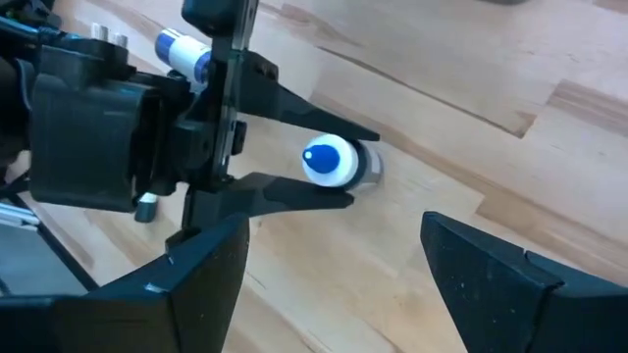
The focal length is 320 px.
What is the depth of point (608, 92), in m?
0.193
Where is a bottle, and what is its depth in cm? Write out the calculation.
Location: (340, 161)
Opposite edges: (338, 187), (346, 140)
Size in the image = sqrt((346 - 338)^2 + (187 - 140)^2) = 48 px
Actual size ≈ 2.5 cm
Depth = focal length * actual size / size in the image = 320 * 2.5 / 48 = 16.7 cm
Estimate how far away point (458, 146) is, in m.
0.228
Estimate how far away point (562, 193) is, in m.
0.203
